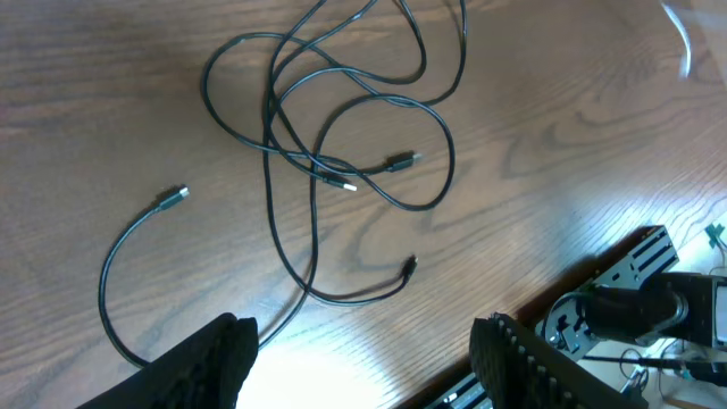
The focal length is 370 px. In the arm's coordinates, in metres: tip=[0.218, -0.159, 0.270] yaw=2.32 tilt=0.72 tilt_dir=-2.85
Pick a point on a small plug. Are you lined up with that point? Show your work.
Small plug: at (402, 160)
Spot straight below the gripper: (258, 288)
Offset right in the picture ≈ 0.149 m
Offset up in the picture ≈ 0.140 m
Picture right, in the arm's axes = (cos(yaw), sin(yaw)) = (cos(2.32), sin(2.32)) = (-0.681, 0.732)
Picture up, in the arm's axes = (-sin(yaw), cos(yaw)) = (-0.732, -0.681)
Move = offset right × picture right + offset up × picture up = 0.149 × (-0.681, 0.732) + 0.140 × (-0.732, -0.681) = (-0.204, 0.014) m
Goal = tip + move = (0.218, -0.159) + (-0.204, 0.014) = (0.014, -0.145) m
Distance to move = √((-0.204)² + 0.014²) = 0.204 m
Lined up (within 0.02 m)? 0.204 ≥ 0.02, so no
